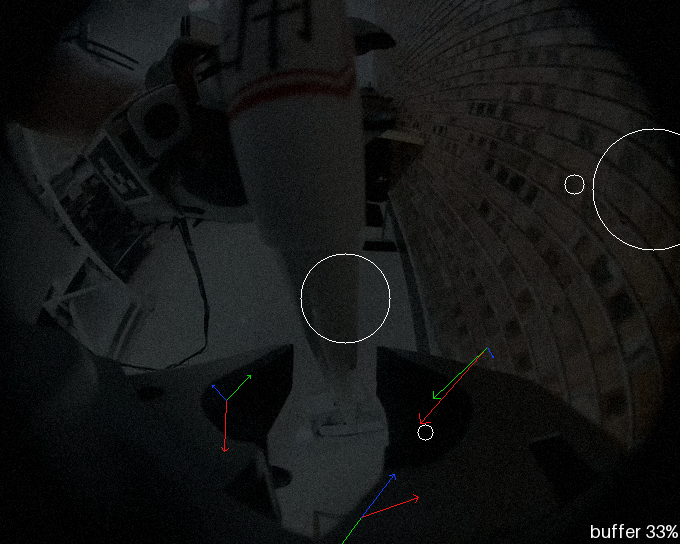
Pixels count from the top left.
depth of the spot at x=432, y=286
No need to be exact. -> The spot at x=432, y=286 sits about 66 centimetres away.
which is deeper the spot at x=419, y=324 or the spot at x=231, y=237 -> I think the spot at x=231, y=237.
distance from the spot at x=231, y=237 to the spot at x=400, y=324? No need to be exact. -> Approximately 142 centimetres.
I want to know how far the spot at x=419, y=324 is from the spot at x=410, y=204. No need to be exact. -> Around 76 centimetres.
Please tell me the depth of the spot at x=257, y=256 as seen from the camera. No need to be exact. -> Somewhere near 107 centimetres.
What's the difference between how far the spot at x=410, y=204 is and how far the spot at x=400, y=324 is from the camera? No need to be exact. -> Roughly 20 centimetres farther from the camera.
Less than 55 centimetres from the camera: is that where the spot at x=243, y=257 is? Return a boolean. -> false
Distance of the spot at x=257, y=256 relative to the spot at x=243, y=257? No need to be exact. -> Around 12 centimetres.
